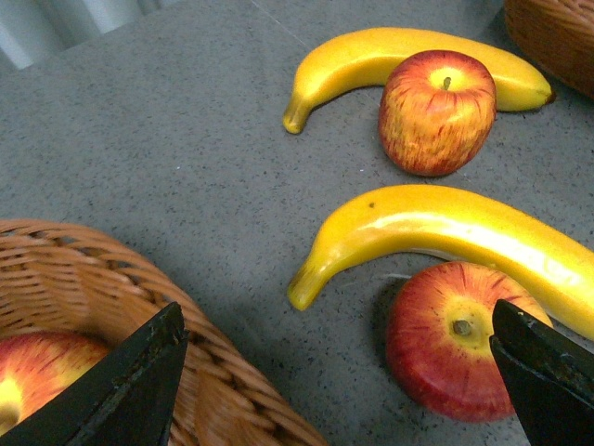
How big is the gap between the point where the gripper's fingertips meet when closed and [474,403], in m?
0.082

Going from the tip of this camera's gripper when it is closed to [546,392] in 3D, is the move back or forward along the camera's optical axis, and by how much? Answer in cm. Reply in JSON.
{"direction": "back", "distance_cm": 2.5}

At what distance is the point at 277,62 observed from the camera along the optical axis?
327 mm

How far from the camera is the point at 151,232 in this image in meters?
0.247

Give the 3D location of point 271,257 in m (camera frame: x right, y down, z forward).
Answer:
(-0.016, 0.019, 0.234)

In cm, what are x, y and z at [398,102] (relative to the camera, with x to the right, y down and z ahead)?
(5.9, -7.3, 21.6)

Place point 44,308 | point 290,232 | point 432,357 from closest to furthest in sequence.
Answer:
point 432,357 < point 44,308 < point 290,232

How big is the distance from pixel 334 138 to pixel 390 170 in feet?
0.161

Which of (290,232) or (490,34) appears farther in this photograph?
(490,34)

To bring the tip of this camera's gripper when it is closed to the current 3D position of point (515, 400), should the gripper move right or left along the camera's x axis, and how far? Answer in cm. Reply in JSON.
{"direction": "right", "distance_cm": 4.3}

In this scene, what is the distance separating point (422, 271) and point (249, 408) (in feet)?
0.313

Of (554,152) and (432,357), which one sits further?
(554,152)

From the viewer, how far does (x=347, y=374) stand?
19.9cm

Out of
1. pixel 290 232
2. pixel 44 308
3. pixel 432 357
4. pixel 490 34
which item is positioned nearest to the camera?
pixel 432 357

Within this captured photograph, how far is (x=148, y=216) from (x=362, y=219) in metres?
0.146

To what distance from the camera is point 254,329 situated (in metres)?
0.213

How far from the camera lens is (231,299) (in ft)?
0.729

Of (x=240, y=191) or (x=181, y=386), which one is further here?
(x=240, y=191)

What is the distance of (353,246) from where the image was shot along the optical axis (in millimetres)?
205

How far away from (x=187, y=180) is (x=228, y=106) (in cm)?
7.8

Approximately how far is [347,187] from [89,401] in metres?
0.214

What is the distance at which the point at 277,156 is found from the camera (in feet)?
0.898

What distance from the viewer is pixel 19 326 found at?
0.200 meters

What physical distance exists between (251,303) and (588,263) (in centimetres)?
18.0

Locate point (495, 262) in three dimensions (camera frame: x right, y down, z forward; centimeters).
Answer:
(10.5, 1.8, 19.5)

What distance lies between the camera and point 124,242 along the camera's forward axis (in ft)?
0.802

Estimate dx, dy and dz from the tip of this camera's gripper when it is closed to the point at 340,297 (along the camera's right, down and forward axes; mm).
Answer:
(17, 20, 118)
